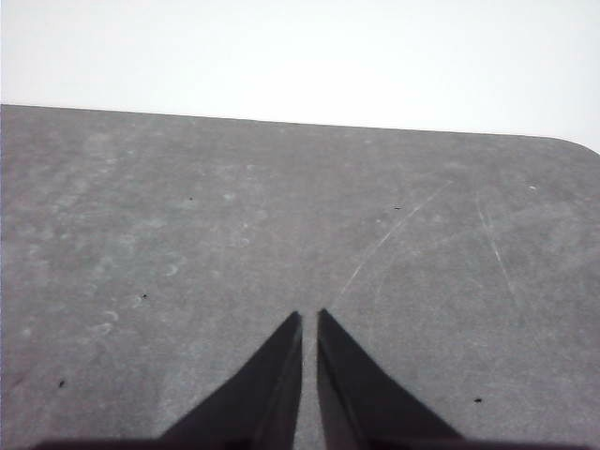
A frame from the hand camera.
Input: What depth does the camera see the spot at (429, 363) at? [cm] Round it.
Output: 29 cm
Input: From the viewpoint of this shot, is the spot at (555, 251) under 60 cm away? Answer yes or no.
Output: yes
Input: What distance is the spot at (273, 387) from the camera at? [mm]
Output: 81 mm
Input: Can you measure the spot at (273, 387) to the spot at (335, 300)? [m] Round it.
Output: 0.26 m
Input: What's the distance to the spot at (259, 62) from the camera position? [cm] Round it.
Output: 65 cm
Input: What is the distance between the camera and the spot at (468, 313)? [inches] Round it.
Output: 13 in
